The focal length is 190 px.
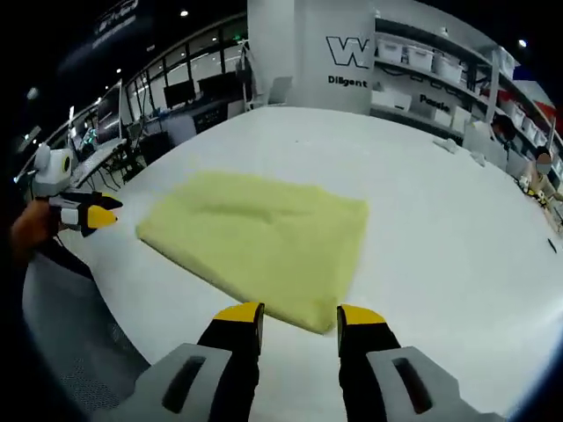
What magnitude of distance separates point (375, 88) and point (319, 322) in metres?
2.340

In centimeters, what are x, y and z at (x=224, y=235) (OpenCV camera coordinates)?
(-9.8, 2.1, 25.8)

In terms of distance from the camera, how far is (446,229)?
251 millimetres

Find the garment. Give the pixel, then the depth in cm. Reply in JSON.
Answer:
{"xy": [259, 239], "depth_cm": 25.1}

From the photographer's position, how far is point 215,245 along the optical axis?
0.244 metres

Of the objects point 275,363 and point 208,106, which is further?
point 208,106

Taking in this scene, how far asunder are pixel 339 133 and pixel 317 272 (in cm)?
53.7

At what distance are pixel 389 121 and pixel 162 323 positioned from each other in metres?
1.142

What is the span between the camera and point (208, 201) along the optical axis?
31.2 centimetres

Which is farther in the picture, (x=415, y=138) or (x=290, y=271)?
(x=415, y=138)

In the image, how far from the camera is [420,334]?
0.141 m

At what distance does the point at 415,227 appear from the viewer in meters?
0.258

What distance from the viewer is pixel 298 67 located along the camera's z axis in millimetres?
1861

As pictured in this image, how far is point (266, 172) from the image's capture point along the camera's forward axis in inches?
15.08

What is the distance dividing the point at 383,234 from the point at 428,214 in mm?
128

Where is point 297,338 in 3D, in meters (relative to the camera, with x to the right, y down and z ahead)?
(0.006, 0.117, 0.158)

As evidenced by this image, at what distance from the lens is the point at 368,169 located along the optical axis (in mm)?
391

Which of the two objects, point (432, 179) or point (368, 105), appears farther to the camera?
point (368, 105)
